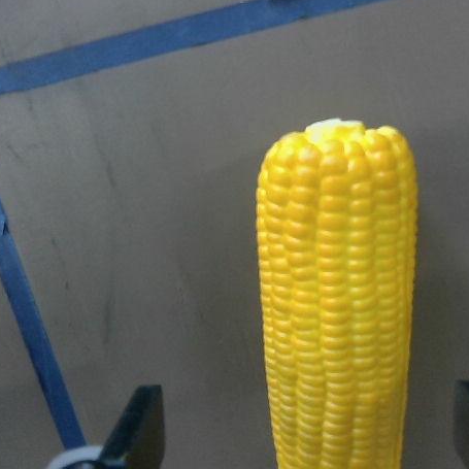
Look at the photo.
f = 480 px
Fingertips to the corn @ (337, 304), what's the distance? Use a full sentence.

The gap from the gripper tips to the corn @ (337, 304) is around 44 millimeters.

